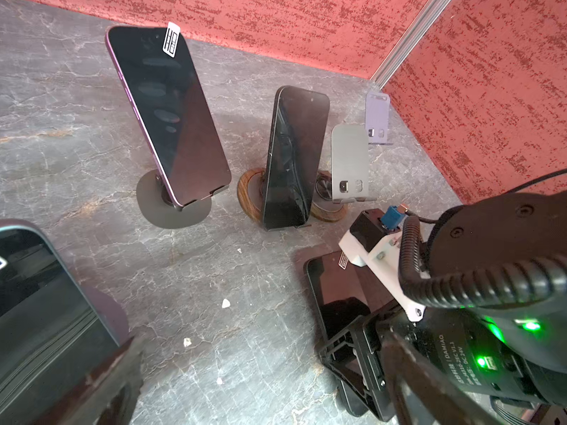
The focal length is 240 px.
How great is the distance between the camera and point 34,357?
108 millimetres

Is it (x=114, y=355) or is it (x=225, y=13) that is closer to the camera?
(x=114, y=355)

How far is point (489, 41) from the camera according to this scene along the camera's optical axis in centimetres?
57.7

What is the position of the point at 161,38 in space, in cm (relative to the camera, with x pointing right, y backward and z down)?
(-10.9, -20.3, -14.5)

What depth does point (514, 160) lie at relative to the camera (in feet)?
1.850

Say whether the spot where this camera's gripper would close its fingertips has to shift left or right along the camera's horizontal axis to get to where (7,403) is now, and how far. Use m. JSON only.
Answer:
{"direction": "left", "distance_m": 0.124}

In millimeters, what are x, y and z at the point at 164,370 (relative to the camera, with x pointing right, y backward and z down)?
(-102, -198, 126)

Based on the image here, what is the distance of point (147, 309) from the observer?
0.212 metres

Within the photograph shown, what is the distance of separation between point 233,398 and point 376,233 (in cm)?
18.9

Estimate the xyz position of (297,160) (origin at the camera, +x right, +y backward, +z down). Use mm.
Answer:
(15, -275, -55)

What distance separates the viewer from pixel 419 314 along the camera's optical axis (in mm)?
194

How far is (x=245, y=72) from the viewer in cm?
47.4

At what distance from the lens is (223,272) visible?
0.858 feet

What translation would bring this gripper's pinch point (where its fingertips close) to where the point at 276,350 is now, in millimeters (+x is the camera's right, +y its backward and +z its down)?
(1, -154, 83)

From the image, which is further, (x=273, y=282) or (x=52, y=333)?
(x=273, y=282)

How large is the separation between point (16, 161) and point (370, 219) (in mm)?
356

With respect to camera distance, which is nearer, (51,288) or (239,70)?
(51,288)

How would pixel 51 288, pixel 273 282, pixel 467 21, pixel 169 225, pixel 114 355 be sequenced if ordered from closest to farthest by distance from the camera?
pixel 114 355
pixel 51 288
pixel 169 225
pixel 273 282
pixel 467 21

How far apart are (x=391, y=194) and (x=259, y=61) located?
381 millimetres

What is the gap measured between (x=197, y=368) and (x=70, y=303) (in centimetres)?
13.3

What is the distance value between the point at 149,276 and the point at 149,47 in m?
0.195

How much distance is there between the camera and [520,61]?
1.772 feet

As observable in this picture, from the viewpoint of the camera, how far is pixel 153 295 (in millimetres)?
220

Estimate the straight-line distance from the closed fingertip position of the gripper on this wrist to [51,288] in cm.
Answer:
10.2

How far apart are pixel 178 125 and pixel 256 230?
0.487ft

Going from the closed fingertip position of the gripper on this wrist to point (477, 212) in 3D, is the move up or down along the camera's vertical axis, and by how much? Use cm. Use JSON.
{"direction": "up", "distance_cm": 5.0}

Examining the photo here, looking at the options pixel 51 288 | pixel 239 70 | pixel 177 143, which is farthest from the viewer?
pixel 239 70
